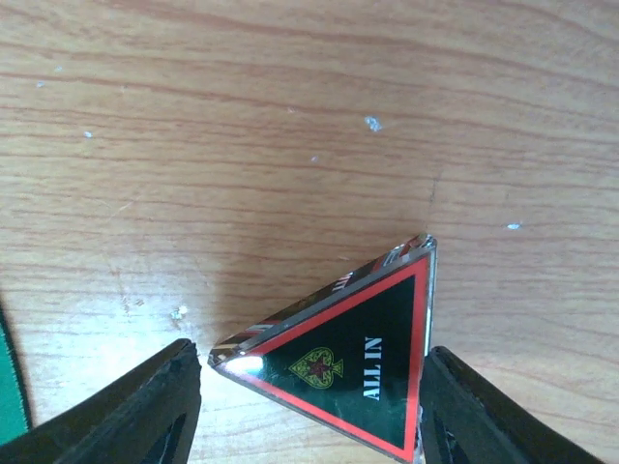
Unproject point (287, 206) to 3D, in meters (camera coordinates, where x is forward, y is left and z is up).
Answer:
(0.101, 0.006, 0.006)

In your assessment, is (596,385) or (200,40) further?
(596,385)

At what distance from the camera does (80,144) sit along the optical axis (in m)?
0.097

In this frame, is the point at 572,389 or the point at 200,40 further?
the point at 572,389

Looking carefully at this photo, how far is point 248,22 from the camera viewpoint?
0.301ft

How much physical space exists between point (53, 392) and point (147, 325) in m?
0.037

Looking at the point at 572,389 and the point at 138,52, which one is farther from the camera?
the point at 572,389

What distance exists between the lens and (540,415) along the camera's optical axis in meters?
0.115

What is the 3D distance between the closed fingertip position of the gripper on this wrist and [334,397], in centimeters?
1.6

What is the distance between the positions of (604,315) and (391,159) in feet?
0.256

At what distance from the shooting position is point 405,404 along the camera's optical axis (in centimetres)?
10.3

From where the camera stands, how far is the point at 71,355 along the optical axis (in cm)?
10.9

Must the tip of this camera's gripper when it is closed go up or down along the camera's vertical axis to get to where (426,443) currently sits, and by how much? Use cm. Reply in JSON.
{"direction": "down", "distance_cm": 2.0}

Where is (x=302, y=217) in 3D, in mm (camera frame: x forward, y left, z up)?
(102, 2, 4)

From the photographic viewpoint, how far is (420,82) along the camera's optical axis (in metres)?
0.095

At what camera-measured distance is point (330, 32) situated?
9.3 cm

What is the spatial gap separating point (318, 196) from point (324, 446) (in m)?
0.078

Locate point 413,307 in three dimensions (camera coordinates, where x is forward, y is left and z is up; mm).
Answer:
(98, -27, -20)

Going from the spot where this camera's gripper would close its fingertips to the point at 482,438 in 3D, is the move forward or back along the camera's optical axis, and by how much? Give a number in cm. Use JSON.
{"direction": "back", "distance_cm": 3.5}

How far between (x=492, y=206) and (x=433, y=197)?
1.6 cm

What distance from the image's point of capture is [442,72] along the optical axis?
0.095 m

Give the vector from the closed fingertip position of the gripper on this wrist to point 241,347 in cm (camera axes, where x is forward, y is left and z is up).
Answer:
(0.6, 2.0, 0.1)

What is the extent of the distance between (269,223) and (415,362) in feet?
0.177

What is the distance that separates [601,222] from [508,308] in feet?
0.112

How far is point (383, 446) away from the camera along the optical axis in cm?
10.7
